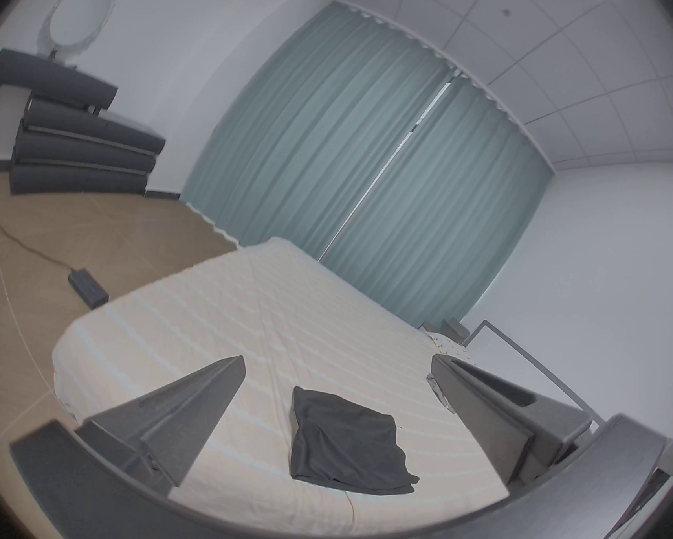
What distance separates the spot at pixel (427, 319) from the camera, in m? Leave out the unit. 2.08
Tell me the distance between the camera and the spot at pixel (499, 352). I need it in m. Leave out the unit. 1.39
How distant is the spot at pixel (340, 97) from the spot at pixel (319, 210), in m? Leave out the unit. 1.11
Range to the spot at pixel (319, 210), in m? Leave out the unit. 1.81
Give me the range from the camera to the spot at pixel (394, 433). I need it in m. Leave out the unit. 0.47
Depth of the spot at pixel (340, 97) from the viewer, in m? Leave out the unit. 1.53
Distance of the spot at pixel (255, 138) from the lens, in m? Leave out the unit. 1.64
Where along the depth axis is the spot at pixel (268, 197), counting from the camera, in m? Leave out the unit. 1.79
